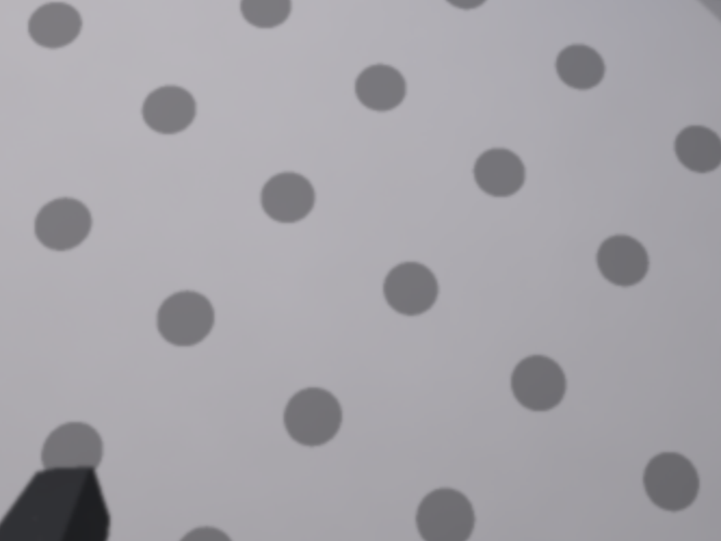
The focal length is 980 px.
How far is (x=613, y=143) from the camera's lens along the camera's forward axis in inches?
11.05

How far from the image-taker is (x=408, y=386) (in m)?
0.263

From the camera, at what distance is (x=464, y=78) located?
11.21 inches

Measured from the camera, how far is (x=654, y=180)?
10.95 inches
